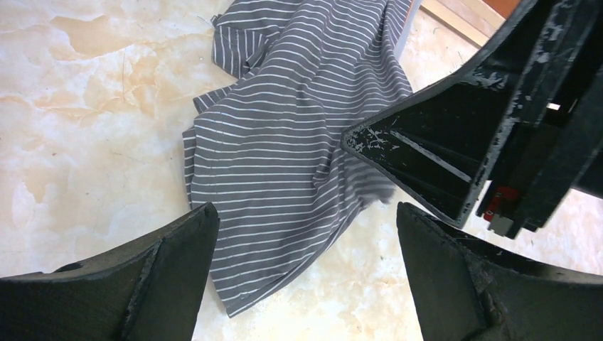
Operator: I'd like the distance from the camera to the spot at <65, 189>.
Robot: approx. 17.5 cm
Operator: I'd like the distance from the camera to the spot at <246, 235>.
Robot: approx. 21.7 cm
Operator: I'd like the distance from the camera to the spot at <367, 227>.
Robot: approx. 27.6 cm
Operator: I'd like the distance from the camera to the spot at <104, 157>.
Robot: approx. 18.8 cm
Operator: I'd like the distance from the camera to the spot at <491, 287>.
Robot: approx. 7.3 cm
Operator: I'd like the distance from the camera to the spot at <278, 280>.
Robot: approx. 21.8 cm
